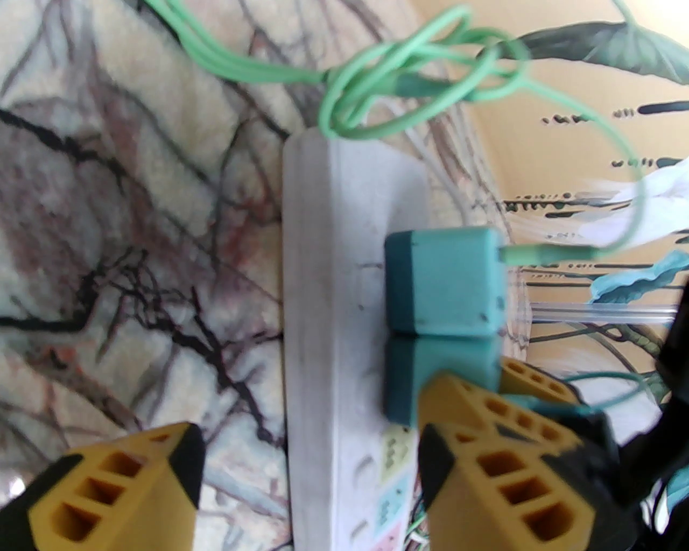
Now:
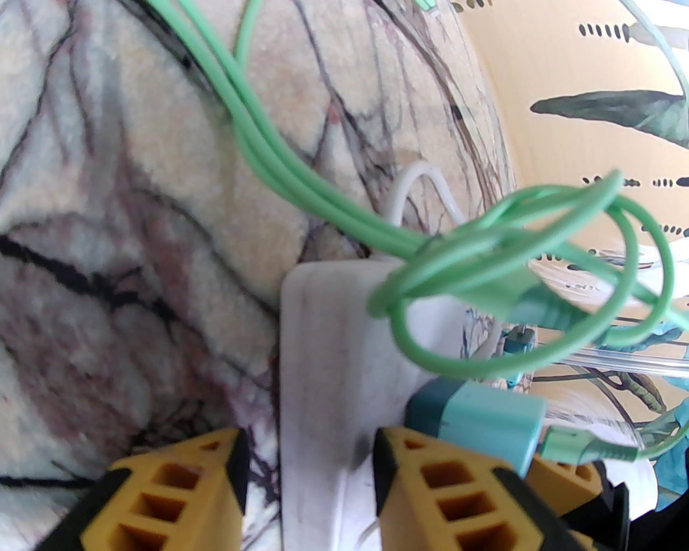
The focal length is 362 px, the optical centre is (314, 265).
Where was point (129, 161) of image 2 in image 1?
[97, 66]
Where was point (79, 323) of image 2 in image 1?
[51, 171]
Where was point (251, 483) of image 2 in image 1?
[199, 356]
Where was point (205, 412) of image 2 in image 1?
[149, 263]
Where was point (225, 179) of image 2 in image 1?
[167, 80]
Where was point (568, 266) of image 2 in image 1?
[546, 214]
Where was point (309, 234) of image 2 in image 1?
[239, 126]
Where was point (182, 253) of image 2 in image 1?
[132, 126]
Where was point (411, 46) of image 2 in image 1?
out of view
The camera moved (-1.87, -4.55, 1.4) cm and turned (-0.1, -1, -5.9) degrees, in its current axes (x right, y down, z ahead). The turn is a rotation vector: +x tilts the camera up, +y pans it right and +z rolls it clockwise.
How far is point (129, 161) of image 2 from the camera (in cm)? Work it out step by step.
Same point in image 1: (97, 66)
Lens distortion: too large to triangulate
Estimated depth: about 6.9 cm
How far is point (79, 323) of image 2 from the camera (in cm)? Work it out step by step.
Same point in image 1: (51, 171)
Lens distortion: too large to triangulate
Estimated depth: about 6.3 cm
